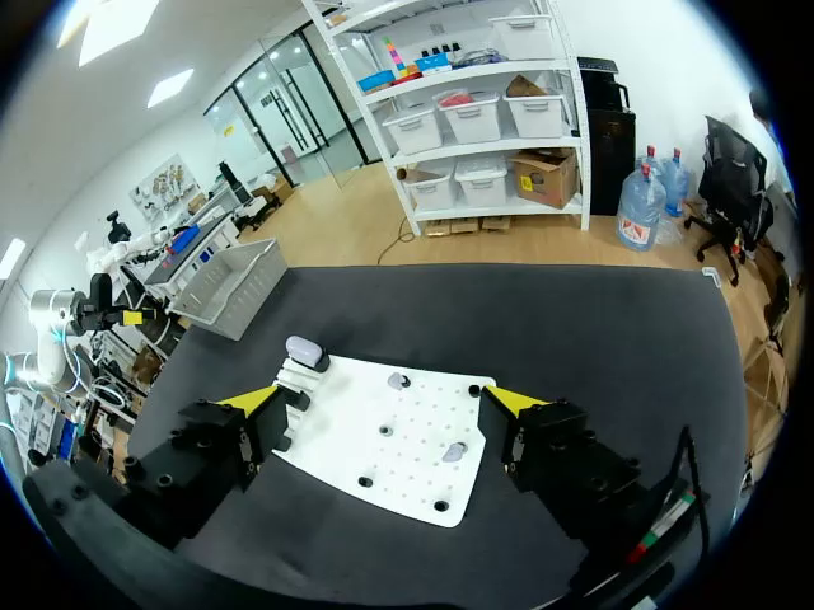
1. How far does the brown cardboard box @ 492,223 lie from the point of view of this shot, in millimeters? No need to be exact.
1554
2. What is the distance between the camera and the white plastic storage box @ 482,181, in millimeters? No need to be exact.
1347
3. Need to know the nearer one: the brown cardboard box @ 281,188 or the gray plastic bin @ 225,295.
gray plastic bin
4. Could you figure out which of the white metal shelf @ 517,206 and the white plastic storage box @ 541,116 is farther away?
white metal shelf
